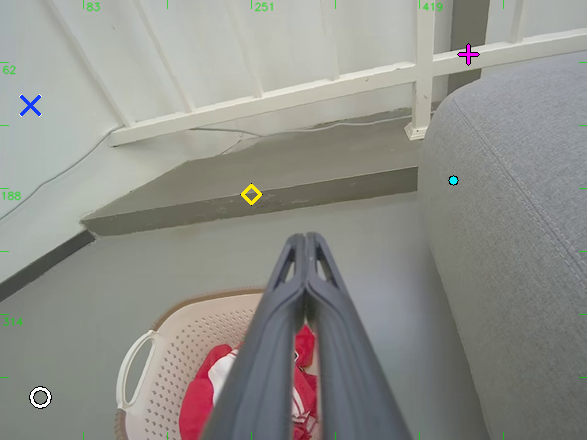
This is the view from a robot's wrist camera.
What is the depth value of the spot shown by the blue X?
~0.724 m
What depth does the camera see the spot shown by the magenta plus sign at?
~0.665 m
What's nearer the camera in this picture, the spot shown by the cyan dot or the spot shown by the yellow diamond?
the spot shown by the cyan dot
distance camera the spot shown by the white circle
~0.585 m
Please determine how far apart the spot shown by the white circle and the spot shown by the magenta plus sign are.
~1.160 m
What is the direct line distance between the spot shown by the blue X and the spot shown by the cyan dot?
~0.948 m
